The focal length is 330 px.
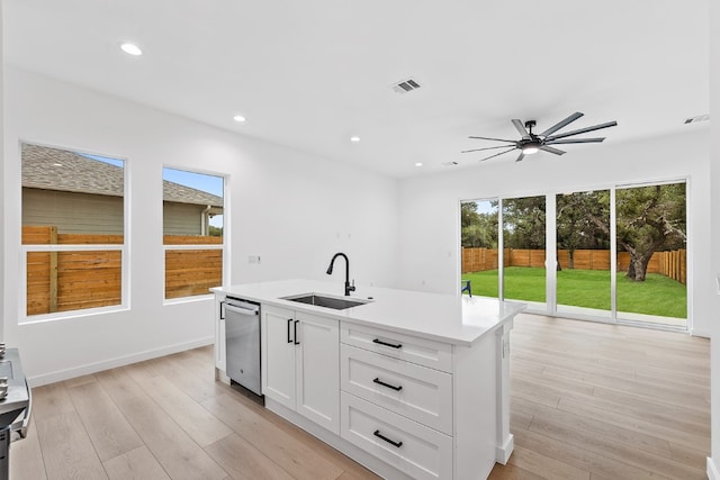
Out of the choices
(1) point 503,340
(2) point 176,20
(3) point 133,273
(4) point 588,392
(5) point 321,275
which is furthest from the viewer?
(5) point 321,275

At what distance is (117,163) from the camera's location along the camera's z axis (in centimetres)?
355

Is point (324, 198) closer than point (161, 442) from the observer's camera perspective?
No

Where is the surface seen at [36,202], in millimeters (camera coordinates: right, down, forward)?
(-3034, -348, 3074)

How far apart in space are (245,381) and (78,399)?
55.8 inches

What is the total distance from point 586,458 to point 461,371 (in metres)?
1.21

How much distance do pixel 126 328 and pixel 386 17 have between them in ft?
12.6

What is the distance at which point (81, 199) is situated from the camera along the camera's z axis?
11.0 feet

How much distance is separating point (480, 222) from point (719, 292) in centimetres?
506

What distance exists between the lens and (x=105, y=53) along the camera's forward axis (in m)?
2.66

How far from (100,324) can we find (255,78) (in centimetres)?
290

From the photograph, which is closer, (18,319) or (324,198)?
(18,319)

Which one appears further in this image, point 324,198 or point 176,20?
point 324,198

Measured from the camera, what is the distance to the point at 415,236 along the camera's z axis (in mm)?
7426

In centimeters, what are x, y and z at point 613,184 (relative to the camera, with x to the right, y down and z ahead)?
(398, -86, 514)

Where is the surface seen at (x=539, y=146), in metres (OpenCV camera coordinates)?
(2.20, -1.15, 4.02)

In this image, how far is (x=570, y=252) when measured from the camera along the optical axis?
18.3 ft

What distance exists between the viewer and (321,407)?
2064 mm

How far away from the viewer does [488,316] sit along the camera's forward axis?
190cm

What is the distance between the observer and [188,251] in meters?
4.14

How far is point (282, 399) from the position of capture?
2.32 m

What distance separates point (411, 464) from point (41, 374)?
3.42 meters

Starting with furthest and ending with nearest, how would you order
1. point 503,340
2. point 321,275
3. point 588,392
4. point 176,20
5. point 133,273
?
point 321,275, point 133,273, point 588,392, point 176,20, point 503,340
